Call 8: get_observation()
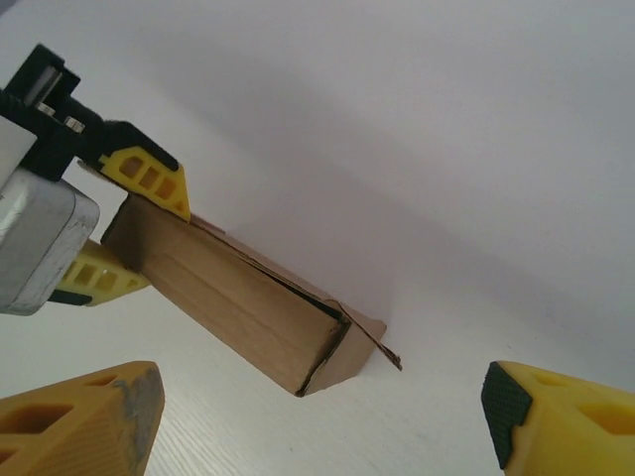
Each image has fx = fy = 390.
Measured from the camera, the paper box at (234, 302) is 7 inches away.
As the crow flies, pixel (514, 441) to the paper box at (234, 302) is 5 inches.
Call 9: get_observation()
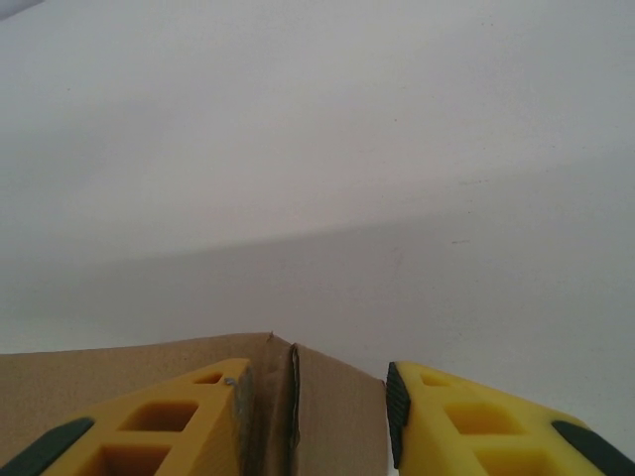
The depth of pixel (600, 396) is 6 inches.
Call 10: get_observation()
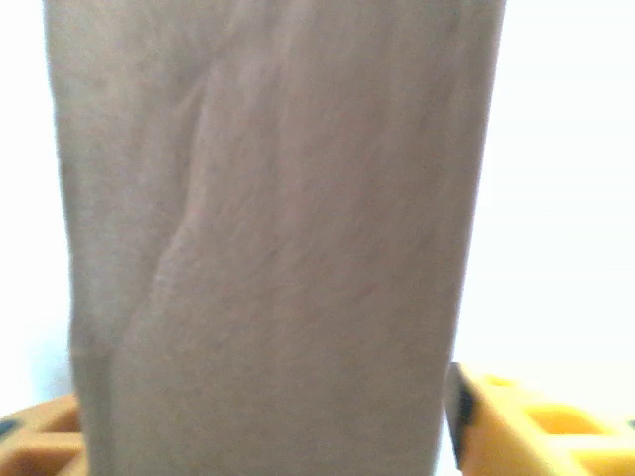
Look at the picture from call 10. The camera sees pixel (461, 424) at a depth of 3 inches.
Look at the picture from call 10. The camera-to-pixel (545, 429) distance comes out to 3 inches.
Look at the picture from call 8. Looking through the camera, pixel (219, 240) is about 8 inches away.
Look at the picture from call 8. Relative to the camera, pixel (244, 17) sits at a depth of 17 inches.
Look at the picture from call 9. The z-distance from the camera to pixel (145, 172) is 12 inches.
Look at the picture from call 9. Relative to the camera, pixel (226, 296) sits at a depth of 9 inches.
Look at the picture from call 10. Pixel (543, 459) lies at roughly 2 inches from the camera.
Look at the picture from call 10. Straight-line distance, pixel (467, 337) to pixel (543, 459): 8 inches.
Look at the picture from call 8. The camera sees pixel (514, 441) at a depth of 3 inches.
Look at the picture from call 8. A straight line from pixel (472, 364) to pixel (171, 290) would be 7 inches long.
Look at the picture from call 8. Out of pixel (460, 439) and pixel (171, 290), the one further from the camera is pixel (460, 439).
